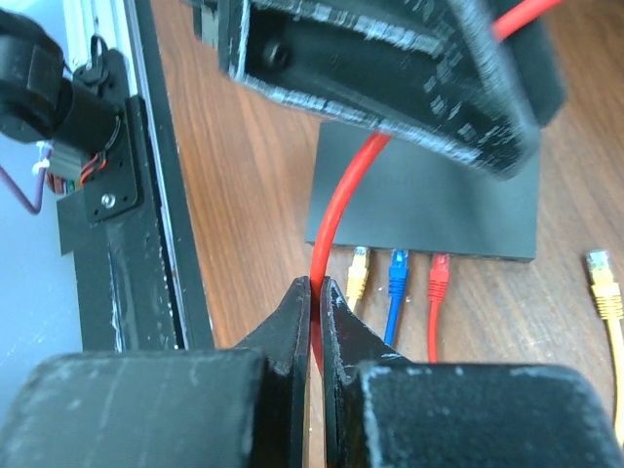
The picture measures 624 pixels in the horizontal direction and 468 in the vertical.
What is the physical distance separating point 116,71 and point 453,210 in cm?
39.6

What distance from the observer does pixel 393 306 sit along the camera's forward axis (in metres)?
0.275

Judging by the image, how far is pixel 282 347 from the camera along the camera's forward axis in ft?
0.265

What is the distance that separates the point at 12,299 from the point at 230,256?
0.286 metres

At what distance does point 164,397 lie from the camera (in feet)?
0.105

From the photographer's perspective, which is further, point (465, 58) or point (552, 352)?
point (552, 352)

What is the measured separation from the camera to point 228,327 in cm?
33.4

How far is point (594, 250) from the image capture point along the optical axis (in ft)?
0.822

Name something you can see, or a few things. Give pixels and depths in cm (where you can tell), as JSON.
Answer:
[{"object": "loose red cable", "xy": [336, 200]}, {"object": "red plug", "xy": [440, 275], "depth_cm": 26.4}, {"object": "loose yellow plug", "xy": [603, 277], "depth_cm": 23.7}]

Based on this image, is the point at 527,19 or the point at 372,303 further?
the point at 372,303

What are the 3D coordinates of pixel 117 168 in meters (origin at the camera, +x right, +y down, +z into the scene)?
(-0.210, -0.075, 0.396)

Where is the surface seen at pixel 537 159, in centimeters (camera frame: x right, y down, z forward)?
(14.2, -5.3, 24.8)

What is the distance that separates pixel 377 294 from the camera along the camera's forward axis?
0.294 m

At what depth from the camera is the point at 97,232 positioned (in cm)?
39.9

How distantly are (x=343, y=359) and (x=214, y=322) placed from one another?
0.288 metres

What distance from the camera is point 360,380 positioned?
36 millimetres

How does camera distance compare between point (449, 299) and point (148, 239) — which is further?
point (148, 239)

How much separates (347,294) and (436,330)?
0.068 metres
